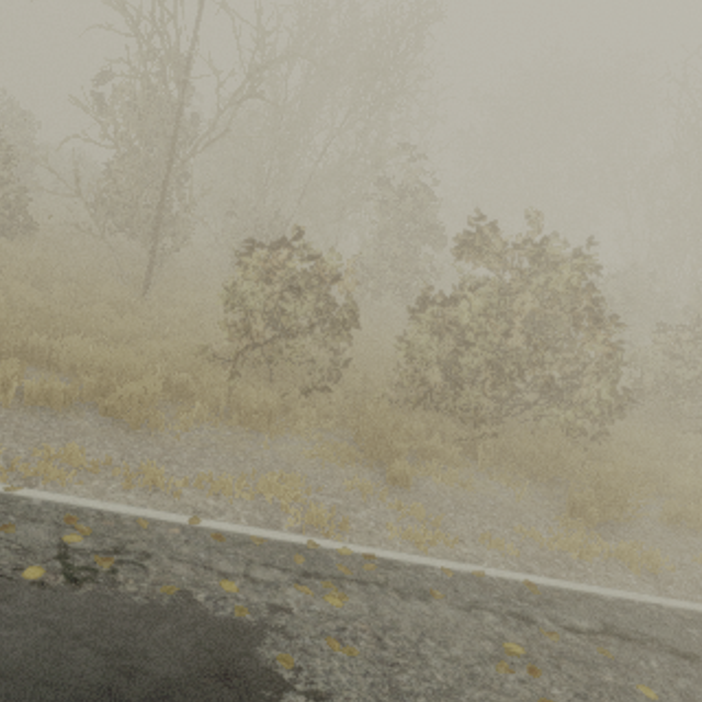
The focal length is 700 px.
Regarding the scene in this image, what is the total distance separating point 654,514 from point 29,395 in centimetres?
800

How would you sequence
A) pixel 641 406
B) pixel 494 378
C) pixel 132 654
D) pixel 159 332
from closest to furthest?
pixel 132 654, pixel 494 378, pixel 159 332, pixel 641 406

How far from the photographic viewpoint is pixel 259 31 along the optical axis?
1323 cm

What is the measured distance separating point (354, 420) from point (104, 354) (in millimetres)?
3065

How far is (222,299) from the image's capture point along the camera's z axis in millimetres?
9517

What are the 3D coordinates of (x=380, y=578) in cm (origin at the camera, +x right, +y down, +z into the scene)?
(21, 178, 563)

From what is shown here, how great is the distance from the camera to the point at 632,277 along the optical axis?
23.7 m

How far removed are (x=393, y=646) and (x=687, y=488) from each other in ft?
23.6

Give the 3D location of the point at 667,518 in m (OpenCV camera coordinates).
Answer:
(3.99, 2.12, 9.36)

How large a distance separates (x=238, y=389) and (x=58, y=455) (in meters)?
2.90

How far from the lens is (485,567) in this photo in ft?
21.2

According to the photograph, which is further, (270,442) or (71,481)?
(270,442)

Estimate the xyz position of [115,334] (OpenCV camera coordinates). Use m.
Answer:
(-3.50, -0.25, 10.07)

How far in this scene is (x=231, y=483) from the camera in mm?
6670

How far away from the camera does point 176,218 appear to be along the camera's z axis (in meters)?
17.8

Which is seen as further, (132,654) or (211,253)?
(211,253)

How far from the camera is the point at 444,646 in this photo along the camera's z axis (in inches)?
193

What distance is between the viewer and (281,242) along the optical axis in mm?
10071

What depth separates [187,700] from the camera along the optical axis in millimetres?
3672

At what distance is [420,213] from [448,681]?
52.3ft

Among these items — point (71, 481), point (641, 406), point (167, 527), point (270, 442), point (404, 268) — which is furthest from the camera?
point (404, 268)

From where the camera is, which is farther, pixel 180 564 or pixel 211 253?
pixel 211 253

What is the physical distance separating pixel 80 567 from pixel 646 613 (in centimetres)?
478
